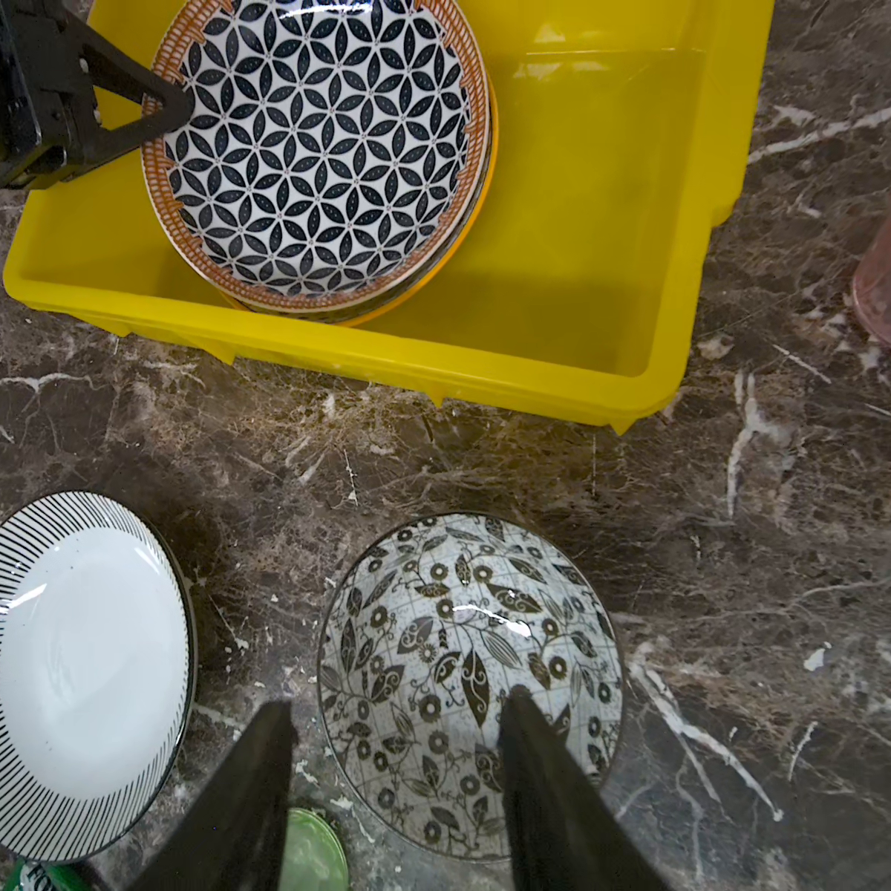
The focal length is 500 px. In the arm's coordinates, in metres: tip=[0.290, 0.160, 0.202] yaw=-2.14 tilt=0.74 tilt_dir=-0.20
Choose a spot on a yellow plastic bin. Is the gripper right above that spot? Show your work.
Yellow plastic bin: pixel (553, 320)
Spot straight below the gripper: (491, 625)
Error right in the picture: about 0.038 m
Error up in the picture: about 0.154 m
Picture right, in the arm's axes = (cos(yaw), sin(yaw)) = (cos(-2.14), sin(-2.14)) = (-0.539, -0.842)
Picture up, in the arm's axes = (-sin(yaw), cos(yaw)) = (0.842, -0.539)
Move = error right * picture right + error up * picture up = 0.038 * (-0.539, -0.842) + 0.154 * (0.842, -0.539) = (0.109, -0.115) m
Target = tip + move = (0.290, 0.160) + (0.109, -0.115) = (0.399, 0.045) m
Length of the move = sqrt(0.109^2 + (-0.115)^2) = 0.158 m
Lined up (within 0.02 m)? 0.158 >= 0.02, so no
